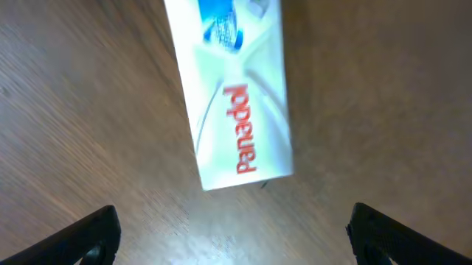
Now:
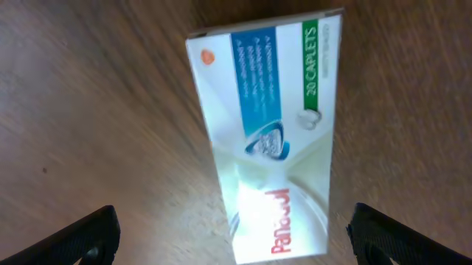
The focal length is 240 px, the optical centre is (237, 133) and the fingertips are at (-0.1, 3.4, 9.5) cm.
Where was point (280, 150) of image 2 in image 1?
[235, 38]
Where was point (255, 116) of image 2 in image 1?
[209, 2]
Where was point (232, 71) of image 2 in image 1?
out of view
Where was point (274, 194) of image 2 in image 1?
[233, 91]
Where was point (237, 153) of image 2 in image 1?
[196, 41]
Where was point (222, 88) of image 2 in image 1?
out of view
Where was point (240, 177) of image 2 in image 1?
[199, 69]
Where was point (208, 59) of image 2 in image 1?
out of view
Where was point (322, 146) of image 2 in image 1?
[273, 36]
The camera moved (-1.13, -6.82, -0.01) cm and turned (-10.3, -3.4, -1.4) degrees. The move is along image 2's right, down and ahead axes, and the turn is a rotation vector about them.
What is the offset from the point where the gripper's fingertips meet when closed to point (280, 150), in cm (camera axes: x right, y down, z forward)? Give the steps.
Same point in image 1: (235, 38)
Lens distortion: small
With the camera's turn undone = (235, 38) rotated by (10.3, 3.4, 1.4) degrees = (253, -16)
Parallax in y = -16 - 150 = -166 px
Pixels from centre = -16 - 133 = -149 px
Depth = (focal length * move down - pixels from centre * move ahead) / parallax = (240 * (-6.82) - (-149) * (-0.01)) / (-166) = (-1636.8 - 1.49) / (-166) = -1638.29 / (-166) = 9.9 cm
Right of the camera = (x - centre x) * depth / focal length = (280 - 237) * 9.9 / 240 = 1.8 cm
Down from the camera = (y - centre y) * depth / focal length = (150 - 133) * 9.9 / 240 = 0.7 cm
Offset = (right, down, depth) - fingertips = (1.8, 0.7, 9.9) - (-0.1, 3.4, 9.5) = (1.9, -2.7, 0.4) cm
Is that point where the fingertips would close? no
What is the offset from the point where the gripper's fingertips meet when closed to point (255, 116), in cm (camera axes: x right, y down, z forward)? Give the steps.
Same point in image 1: (209, 2)
Lens distortion: small
With the camera's turn undone = (209, 2) rotated by (10.3, 3.4, 1.4) degrees = (225, -61)
Parallax in y = -61 - 116 = -177 px
Pixels from centre = -61 - 133 = -194 px
Depth = (focal length * move down - pixels from centre * move ahead) / parallax = (240 * (-6.82) - (-194) * (-0.01)) / (-177) = (-1636.8 - 1.94) / (-177) = -1638.74 / (-177) = 9.3 cm
Right of the camera = (x - centre x) * depth / focal length = (255 - 237) * 9.3 / 240 = 0.7 cm
Down from the camera = (y - centre y) * depth / focal length = (116 - 133) * 9.3 / 240 = -0.7 cm
Offset = (right, down, depth) - fingertips = (0.7, -0.7, 9.3) - (-0.1, 3.4, 9.5) = (0.8, -4.1, -0.2) cm
Is that point where the fingertips would close? no
